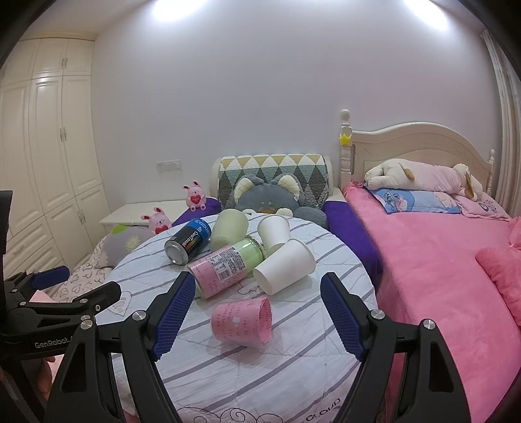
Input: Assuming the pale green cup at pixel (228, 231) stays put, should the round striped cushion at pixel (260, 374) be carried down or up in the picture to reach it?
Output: up
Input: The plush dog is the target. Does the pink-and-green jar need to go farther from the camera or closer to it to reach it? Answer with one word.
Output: farther
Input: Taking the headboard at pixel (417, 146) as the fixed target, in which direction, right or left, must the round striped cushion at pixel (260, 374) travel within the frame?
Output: right
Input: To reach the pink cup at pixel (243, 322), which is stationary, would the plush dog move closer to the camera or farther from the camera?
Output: closer
